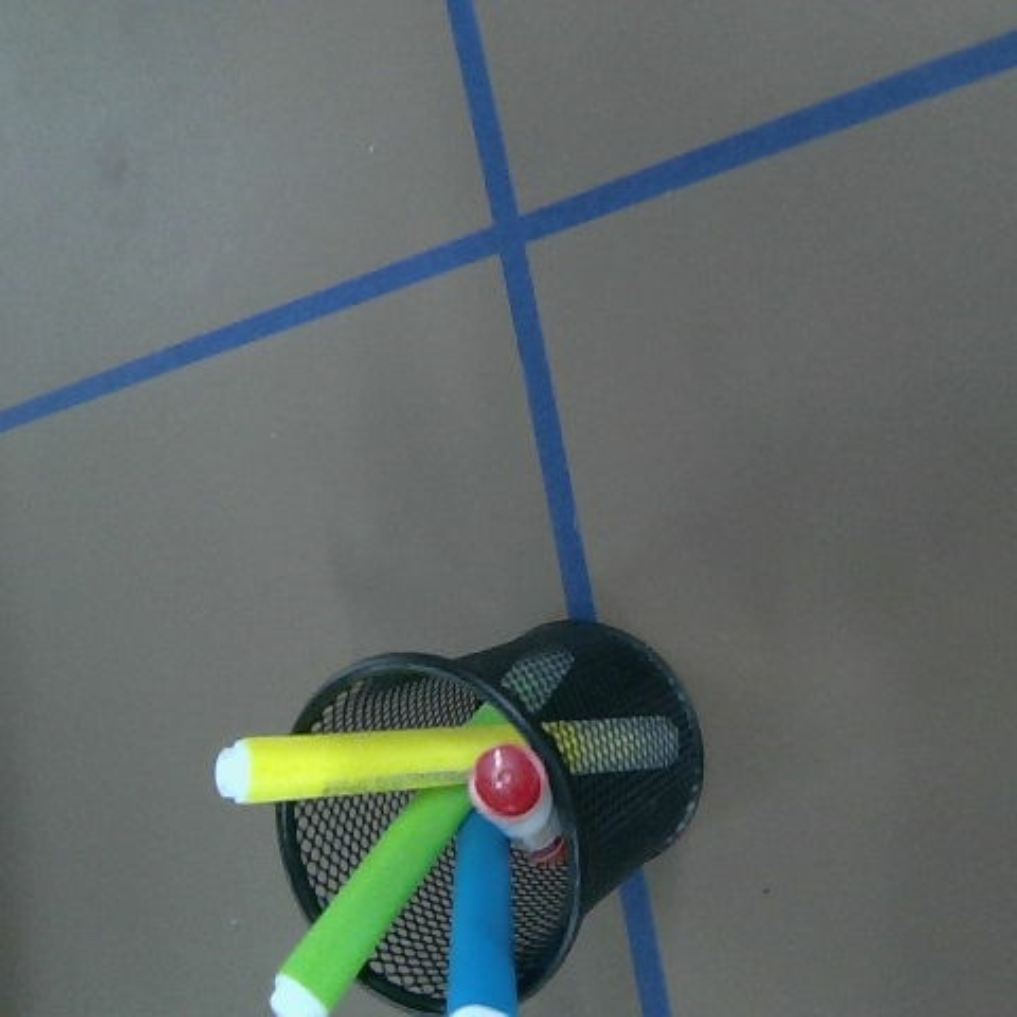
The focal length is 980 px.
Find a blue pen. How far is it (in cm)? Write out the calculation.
Location: (488, 863)
Edge pixels: (454, 914), (509, 914)
Size in the image = 509 - 454 = 55 px
Real size ≈ 1.2 cm
Depth = focal length * real size / size in the image = 980 * 1.2 / 55 = 21.4 cm
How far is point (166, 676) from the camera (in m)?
0.394
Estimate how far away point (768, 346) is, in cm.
28.4
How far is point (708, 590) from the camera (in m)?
0.293
